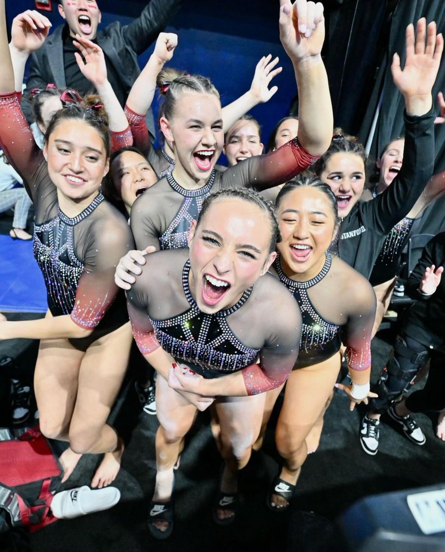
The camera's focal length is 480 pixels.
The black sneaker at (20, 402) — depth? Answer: 2.077 metres
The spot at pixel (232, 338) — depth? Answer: 1.365 metres
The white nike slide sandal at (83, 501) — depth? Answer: 1.798 metres
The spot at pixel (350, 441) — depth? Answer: 2.197 metres
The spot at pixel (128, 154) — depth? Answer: 1.783 metres
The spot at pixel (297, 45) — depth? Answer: 1.269 metres
